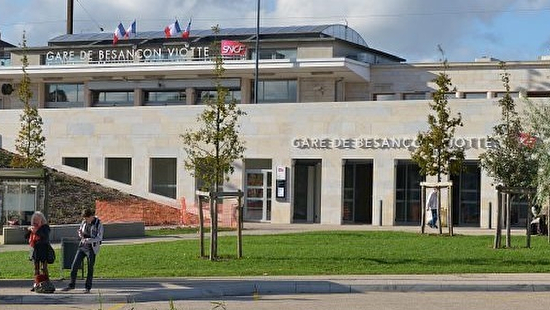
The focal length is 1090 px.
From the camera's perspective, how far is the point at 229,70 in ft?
195

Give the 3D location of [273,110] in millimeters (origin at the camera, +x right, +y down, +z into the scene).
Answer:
(-54, -2007, 48656)

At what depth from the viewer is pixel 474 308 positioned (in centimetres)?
1734

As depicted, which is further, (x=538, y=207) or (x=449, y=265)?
(x=538, y=207)

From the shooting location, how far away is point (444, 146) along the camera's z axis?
119 feet

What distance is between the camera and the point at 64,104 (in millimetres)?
64688

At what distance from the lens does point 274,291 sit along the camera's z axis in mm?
20000

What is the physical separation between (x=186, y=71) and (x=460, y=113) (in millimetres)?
19490

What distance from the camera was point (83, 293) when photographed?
62.7 ft

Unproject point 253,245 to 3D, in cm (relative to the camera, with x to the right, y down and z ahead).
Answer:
(-58, 248, 2978)

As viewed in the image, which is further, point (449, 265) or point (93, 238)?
point (449, 265)

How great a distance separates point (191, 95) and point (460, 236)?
2849cm

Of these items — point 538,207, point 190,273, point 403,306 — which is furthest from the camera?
point 538,207

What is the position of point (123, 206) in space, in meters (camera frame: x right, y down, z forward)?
(-6.19, 2.11, 44.44)

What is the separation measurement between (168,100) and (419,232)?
2699cm

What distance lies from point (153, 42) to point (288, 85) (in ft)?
33.6

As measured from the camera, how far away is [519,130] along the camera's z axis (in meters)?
33.9

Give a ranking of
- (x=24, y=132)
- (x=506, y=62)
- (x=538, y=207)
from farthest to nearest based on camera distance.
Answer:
(x=506, y=62) → (x=24, y=132) → (x=538, y=207)

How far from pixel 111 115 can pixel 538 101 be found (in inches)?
816

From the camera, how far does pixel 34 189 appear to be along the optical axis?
107 feet

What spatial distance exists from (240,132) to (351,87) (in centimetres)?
1212

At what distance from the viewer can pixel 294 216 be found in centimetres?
4825

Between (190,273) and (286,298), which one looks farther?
(190,273)
